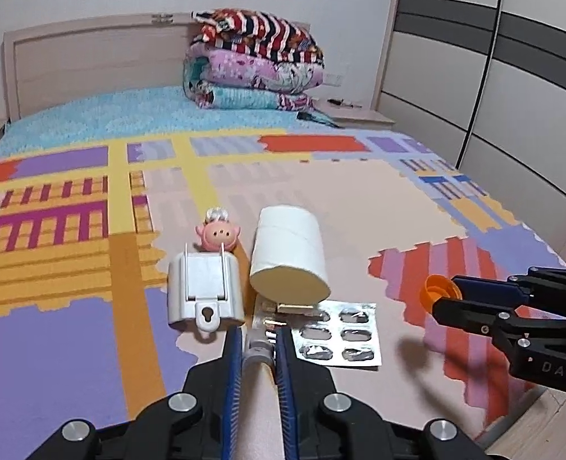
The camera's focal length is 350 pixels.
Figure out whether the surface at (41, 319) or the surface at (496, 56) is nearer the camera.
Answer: Should be the surface at (41, 319).
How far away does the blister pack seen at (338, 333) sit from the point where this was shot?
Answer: Looks like 9.3 inches.
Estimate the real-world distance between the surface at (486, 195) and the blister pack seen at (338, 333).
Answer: Around 16.5 inches, point to point.
